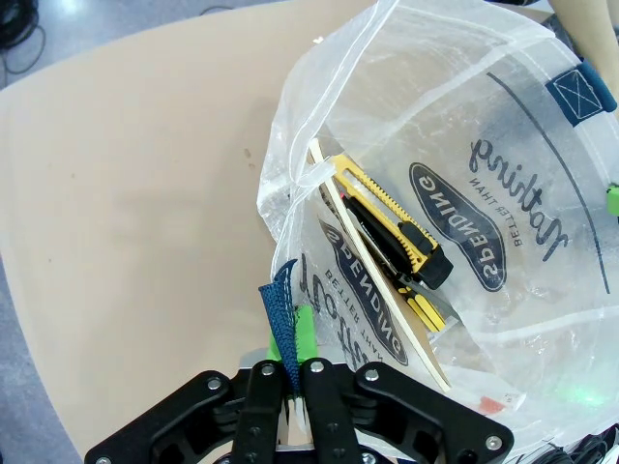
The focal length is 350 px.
Taking point (70, 17) as the reference, point (49, 432) is farther away by 6 inches.
The camera is separated from the navy handle at (279, 309) by 5 inches.
Point (256, 72) has a depth from the camera of 13 inches.
The camera depth at point (335, 432) is 3 inches.
In camera coordinates, point (154, 316) has a depth of 13 inches.
Measured from the camera, point (70, 168) is 12 inches away.
